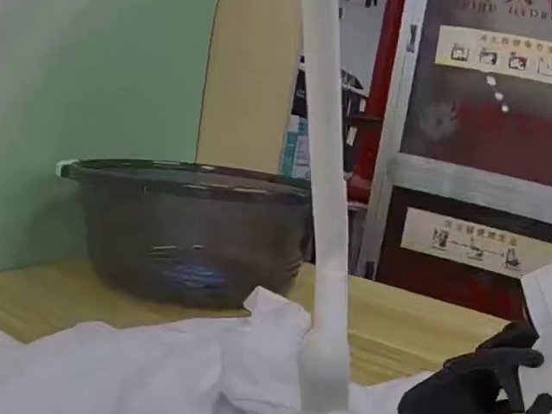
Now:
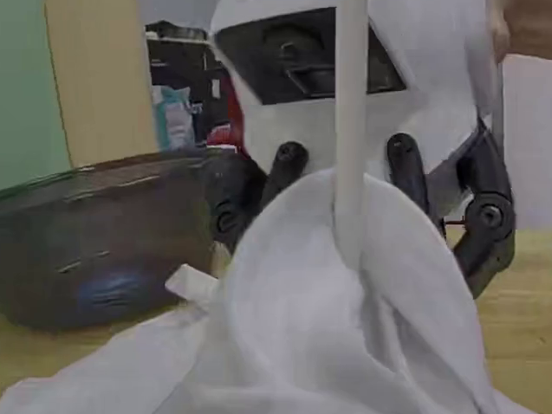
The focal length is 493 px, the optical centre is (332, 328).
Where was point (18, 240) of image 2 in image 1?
[128, 204]
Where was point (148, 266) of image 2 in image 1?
[232, 271]
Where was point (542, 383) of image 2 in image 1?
out of view
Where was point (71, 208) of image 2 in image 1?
[183, 193]
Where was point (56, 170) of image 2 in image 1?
[181, 159]
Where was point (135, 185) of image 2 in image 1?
[244, 194]
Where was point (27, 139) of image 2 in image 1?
[164, 122]
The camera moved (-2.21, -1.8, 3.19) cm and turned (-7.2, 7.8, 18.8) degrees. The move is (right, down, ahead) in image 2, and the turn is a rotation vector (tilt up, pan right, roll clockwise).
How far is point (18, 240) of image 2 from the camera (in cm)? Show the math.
Same point in image 1: (128, 204)
Lens distortion: too large to triangulate
Depth by eye ≈ 41.0 cm
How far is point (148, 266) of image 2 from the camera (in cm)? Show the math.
Same point in image 1: (232, 271)
Lens distortion: too large to triangulate
Depth by eye ≈ 49.5 cm
